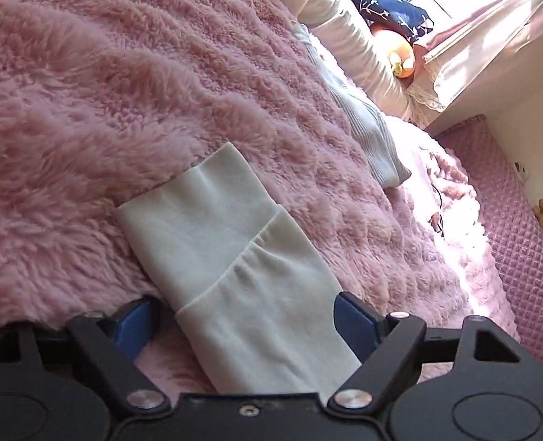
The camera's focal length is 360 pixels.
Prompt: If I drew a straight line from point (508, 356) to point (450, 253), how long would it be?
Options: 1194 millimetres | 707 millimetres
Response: 1194 millimetres

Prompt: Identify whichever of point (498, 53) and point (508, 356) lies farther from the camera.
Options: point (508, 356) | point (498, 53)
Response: point (498, 53)

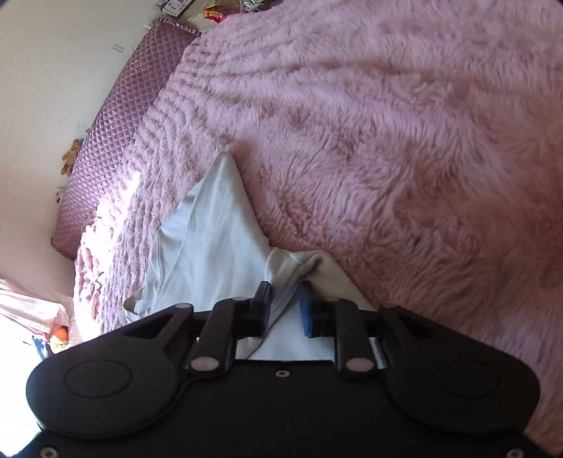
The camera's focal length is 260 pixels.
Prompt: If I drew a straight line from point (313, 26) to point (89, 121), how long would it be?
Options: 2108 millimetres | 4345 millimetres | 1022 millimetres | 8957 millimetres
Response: 2108 millimetres

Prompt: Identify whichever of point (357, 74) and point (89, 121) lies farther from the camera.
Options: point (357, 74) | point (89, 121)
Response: point (89, 121)

